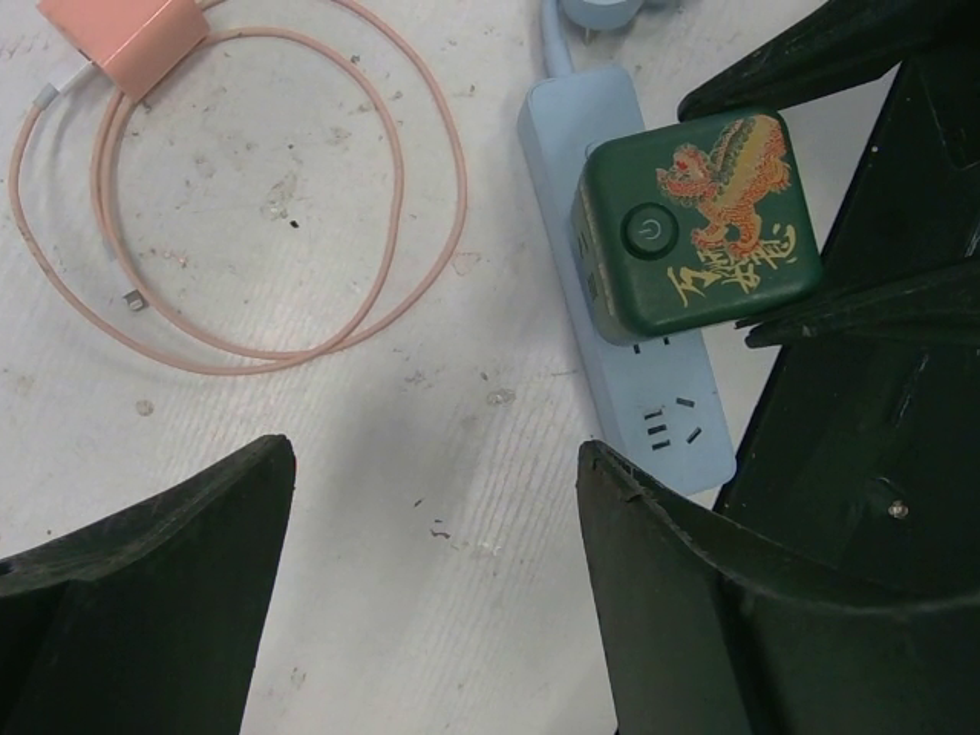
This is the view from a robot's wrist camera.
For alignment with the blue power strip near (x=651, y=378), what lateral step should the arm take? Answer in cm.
right by 8.1 centimeters

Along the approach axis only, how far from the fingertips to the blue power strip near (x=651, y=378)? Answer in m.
about 0.084 meters

